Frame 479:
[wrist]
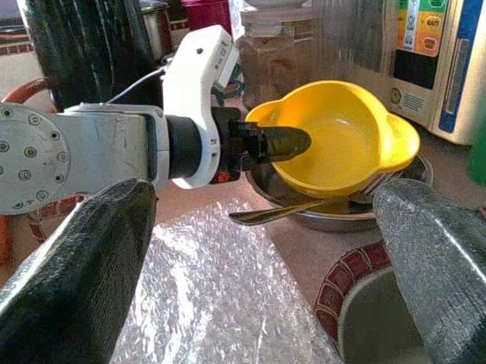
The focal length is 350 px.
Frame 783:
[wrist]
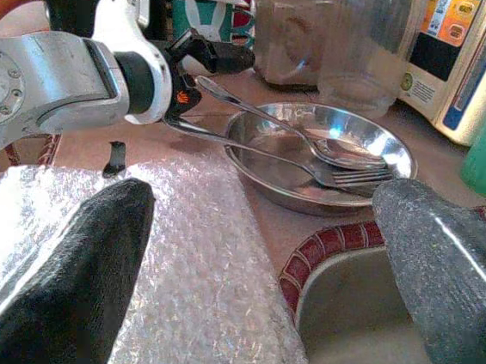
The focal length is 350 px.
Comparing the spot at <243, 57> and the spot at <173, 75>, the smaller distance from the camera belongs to the spot at <173, 75>.
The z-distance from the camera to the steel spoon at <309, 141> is 325 mm.
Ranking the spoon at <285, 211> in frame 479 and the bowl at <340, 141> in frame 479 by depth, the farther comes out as the bowl.
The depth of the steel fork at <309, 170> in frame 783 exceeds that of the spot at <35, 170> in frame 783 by 40 mm.
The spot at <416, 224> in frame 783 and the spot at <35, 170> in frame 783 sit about 269 mm from each other.
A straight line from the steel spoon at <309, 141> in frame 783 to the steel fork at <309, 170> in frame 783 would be 39 mm long.
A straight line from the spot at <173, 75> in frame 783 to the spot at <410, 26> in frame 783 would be 259 mm long.
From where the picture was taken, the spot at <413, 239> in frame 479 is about 79 mm away.
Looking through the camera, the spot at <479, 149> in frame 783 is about 301 mm away.
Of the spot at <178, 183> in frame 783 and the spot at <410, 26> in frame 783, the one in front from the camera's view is the spot at <178, 183> in frame 783.
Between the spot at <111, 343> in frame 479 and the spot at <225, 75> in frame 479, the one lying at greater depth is the spot at <225, 75> in frame 479.
